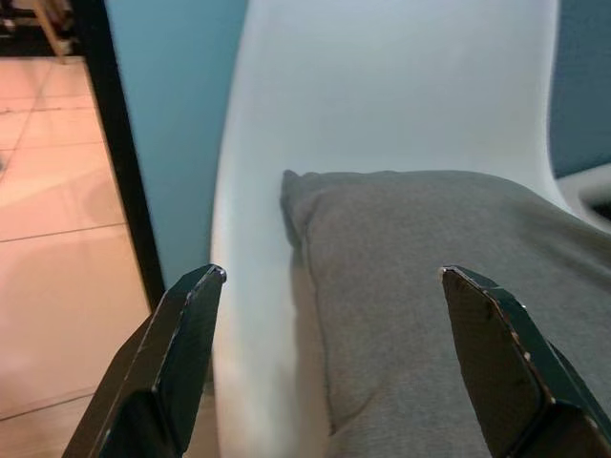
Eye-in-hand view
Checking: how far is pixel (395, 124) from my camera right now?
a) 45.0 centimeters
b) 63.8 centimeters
a)
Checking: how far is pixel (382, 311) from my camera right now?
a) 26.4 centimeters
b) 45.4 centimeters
a)
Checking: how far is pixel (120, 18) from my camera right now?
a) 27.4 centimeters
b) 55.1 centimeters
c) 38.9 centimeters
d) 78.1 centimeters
c)
